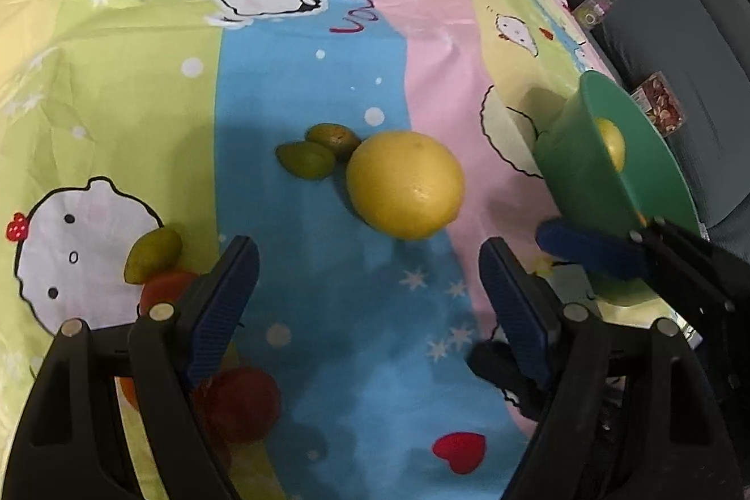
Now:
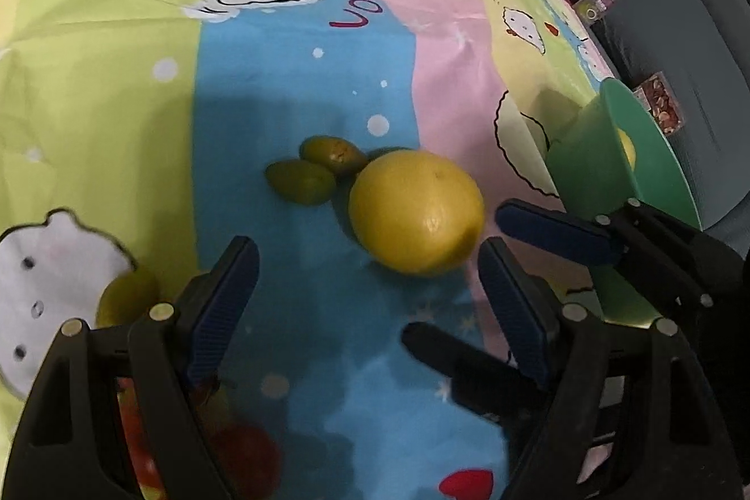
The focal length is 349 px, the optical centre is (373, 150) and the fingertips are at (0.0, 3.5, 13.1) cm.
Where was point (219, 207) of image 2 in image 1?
[236, 182]
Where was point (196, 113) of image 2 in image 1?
[218, 105]
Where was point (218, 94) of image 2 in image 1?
[236, 88]
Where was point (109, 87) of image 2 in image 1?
[144, 80]
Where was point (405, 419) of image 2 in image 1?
[398, 376]
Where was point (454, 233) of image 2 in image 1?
[439, 202]
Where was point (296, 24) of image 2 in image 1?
[301, 30]
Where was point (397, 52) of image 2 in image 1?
[390, 54]
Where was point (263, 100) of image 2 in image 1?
[273, 93]
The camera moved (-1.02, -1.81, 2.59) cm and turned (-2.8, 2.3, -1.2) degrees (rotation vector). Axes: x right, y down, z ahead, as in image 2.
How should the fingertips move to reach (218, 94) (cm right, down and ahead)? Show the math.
In image 1: (236, 88)
Lens distortion: small
With the camera's turn undone = (236, 88) rotated by (2.8, -2.3, 1.2) degrees = (220, 66)
Parallax in y = 66 − 94 = -28 px
Pixels from centre = 66 − 150 = -84 px
Depth = (focal length × move down − pixels from centre × move ahead) ÷ parallax = (349 × (-1.81) − (-84) × 2.59) ÷ (-28) = (-631.69 − (-217.56)) ÷ (-28) = -414.13 ÷ (-28) = 14.8 cm
Right of the camera ≈ -7.2 cm
Down from the camera ≈ -2.6 cm
Offset = (right, down, depth) − fingertips = (-7.2, -2.6, 14.8) − (0.0, 3.5, 13.1) = (-7.2, -6.1, 1.7) cm
Would the fingertips close on that exact spot? no
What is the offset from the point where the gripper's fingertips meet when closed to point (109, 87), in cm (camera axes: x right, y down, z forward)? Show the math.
In image 1: (144, 80)
Lens distortion: significant, but it mostly cancels in the depth
With the camera's turn undone = (144, 80) rotated by (2.8, -2.3, 1.2) degrees = (122, 55)
Parallax in y = 55 − 87 = -32 px
Pixels from centre = 55 − 150 = -95 px
Depth = (focal length × move down − pixels from centre × move ahead) ÷ parallax = (349 × (-1.81) − (-95) × 2.59) ÷ (-32) = (-631.69 − (-246.05)) ÷ (-32) = -385.64 ÷ (-32) = 12.1 cm
Right of the camera ≈ -11.8 cm
Down from the camera ≈ -2.9 cm
Offset = (right, down, depth) − fingertips = (-11.8, -2.9, 12.1) − (0.0, 3.5, 13.1) = (-11.8, -6.4, -1.0) cm
Would the fingertips close on that exact spot? no
